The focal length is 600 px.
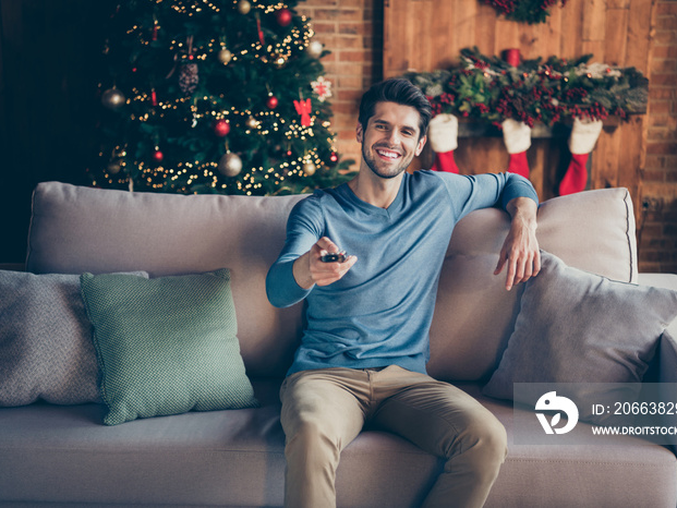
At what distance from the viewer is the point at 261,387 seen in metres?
1.73

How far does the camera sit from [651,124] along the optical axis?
3934 mm

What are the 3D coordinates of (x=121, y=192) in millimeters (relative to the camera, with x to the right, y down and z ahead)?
(-688, -195, 1916)

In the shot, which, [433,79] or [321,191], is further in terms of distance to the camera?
[433,79]

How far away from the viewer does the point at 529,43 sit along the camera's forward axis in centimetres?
379

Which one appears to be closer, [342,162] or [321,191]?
[321,191]

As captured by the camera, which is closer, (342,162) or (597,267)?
(597,267)

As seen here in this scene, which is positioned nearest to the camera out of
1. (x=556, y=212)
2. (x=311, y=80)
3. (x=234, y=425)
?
(x=234, y=425)

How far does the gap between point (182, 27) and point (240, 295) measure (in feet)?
6.21

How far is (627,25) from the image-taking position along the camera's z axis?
3.73 meters

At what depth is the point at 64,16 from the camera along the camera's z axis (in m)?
4.01

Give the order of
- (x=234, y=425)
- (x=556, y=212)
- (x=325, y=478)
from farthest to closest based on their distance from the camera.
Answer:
(x=556, y=212)
(x=234, y=425)
(x=325, y=478)

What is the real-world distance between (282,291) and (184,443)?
1.38 feet

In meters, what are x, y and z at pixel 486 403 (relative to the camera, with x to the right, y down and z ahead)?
(0.39, 0.39, 1.59)

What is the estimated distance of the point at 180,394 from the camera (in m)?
1.52

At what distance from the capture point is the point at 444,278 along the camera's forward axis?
1.75m

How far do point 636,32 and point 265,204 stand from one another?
9.98 ft

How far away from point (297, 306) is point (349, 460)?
522 millimetres

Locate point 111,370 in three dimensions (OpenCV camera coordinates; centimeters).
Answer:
(-57, 29, 151)

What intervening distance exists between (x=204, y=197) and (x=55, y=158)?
267 centimetres

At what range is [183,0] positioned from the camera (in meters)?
3.02

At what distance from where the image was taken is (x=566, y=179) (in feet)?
12.4

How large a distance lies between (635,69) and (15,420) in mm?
3745
